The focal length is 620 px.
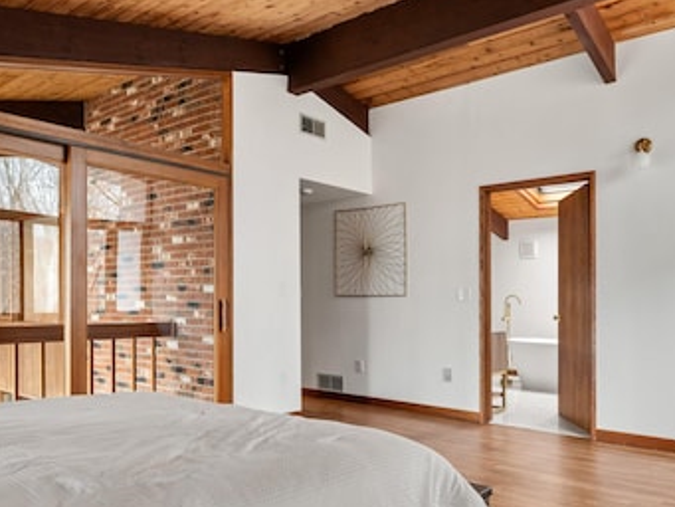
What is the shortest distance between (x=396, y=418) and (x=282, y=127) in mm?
2637

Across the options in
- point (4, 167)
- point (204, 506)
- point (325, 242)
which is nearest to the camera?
point (204, 506)

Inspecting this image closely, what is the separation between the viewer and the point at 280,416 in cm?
190

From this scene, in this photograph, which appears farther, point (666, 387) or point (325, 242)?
point (325, 242)

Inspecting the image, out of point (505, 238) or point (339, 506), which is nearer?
point (339, 506)

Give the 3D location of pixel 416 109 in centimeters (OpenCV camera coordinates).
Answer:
(73, -129, 581)

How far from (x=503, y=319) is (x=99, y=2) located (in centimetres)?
608

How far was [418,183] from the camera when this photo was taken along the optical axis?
575cm

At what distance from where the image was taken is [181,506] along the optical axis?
3.56 ft

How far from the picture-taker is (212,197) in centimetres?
478

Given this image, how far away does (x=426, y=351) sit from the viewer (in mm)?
5585

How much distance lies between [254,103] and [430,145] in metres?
1.63

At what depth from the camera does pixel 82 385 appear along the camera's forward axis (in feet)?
12.7

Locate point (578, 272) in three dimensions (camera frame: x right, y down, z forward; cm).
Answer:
(194, 16, 490)

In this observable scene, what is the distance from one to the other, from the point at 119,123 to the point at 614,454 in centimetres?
407

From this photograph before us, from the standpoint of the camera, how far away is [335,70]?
4.78 meters

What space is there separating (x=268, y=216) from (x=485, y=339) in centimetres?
208

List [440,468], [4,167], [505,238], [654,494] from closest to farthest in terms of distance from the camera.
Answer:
[440,468], [654,494], [4,167], [505,238]

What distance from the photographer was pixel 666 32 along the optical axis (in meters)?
4.36

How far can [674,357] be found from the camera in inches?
163

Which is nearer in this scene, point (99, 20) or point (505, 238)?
point (99, 20)

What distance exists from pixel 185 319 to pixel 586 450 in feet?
9.93

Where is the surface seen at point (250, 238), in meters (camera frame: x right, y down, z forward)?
(-0.67, -0.10, 4.94)
